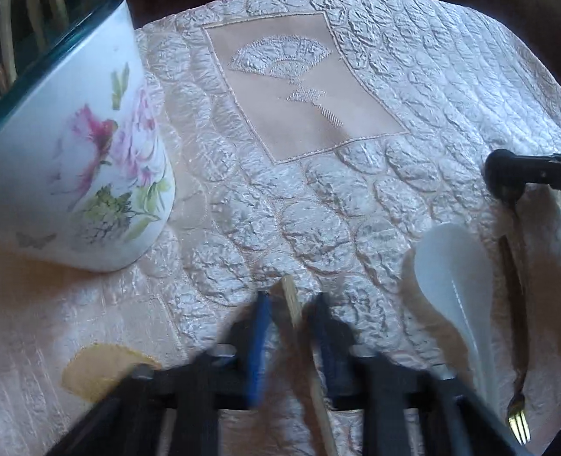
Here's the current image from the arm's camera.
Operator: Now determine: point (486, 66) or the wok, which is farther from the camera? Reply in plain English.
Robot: No wok in view, so I can't say.
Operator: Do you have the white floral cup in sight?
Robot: Yes
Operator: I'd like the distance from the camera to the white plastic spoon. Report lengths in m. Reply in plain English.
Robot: 0.119 metres from the camera.
